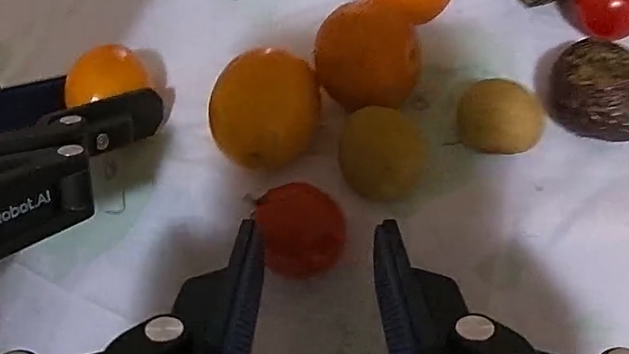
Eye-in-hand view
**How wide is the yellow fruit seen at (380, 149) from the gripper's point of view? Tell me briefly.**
27 millimetres, roughly.

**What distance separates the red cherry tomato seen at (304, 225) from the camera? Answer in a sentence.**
It's about 132 millimetres away.

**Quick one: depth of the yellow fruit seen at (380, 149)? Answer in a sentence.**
Its depth is about 143 millimetres.

